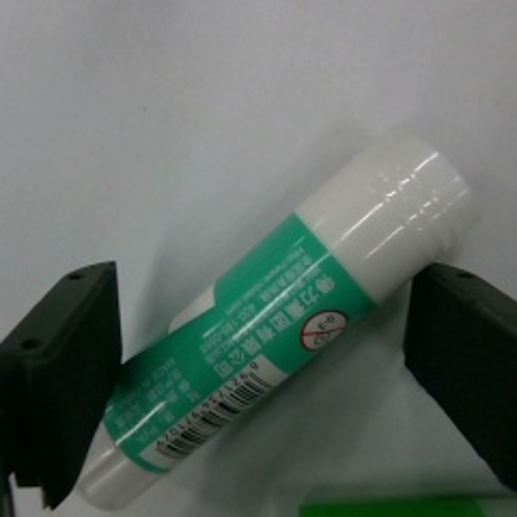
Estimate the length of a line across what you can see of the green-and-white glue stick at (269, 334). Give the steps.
True size ≈ 2.4 cm
Edges: (223, 276), (297, 369)
Size in pixels = √((297 − 223)² + (369 − 276)²) = 119 px
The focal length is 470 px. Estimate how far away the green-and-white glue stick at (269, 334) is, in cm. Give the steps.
Depth = focal length × true size / size in pixels = 470 × 2.4 / 119 = 9.5 cm
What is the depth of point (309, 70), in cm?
10.8
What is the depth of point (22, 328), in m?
0.069
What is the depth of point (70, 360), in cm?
6.9
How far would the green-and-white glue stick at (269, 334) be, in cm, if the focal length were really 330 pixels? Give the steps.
Depth = focal length × true size / size in pixels = 330 × 2.4 / 119 = 6.7 cm
